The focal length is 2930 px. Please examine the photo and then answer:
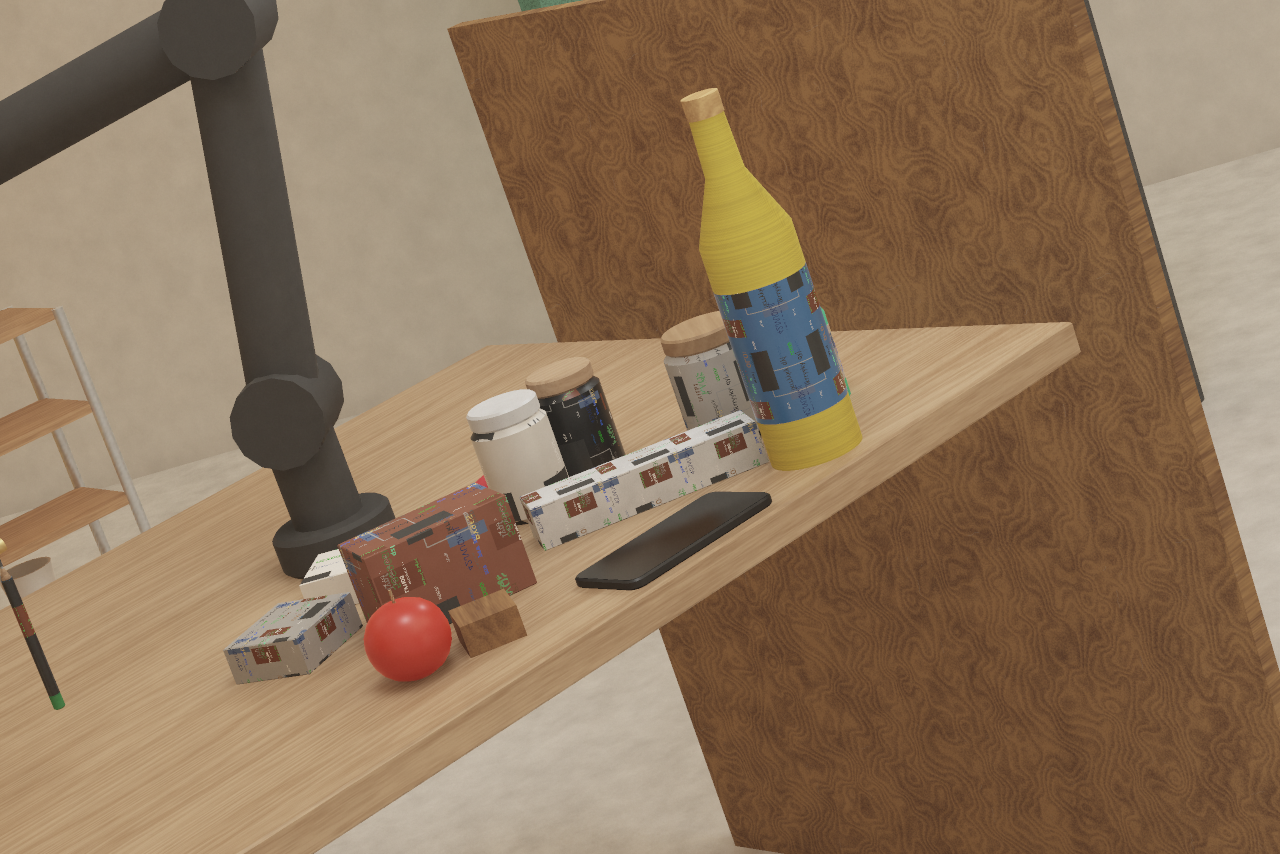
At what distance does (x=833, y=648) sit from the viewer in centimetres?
301.3

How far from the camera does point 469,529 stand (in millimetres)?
2219

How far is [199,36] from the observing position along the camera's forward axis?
7.638 ft

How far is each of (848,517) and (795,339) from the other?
66.2cm

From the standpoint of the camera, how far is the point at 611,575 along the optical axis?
218.0 cm

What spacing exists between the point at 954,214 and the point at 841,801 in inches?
30.29

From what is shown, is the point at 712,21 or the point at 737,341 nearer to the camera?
the point at 737,341

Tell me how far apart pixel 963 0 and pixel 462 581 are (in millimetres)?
694

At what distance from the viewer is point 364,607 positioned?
7.386ft

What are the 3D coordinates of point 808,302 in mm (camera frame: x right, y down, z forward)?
(131, -97, 2276)

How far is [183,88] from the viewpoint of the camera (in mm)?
5648

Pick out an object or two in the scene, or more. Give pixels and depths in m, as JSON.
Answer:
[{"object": "phone", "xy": [673, 540], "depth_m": 2.210}, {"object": "bottle", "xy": [768, 304], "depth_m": 2.260}]

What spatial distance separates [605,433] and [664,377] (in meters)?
0.258

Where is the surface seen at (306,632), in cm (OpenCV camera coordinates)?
(-25.3, 15.6, 222.4)

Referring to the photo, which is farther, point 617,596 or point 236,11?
point 236,11

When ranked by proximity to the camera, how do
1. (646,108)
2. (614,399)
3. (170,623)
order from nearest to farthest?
1. (170,623)
2. (614,399)
3. (646,108)

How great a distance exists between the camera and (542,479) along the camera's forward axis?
238.9 centimetres

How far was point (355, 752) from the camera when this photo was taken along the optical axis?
202.5 centimetres
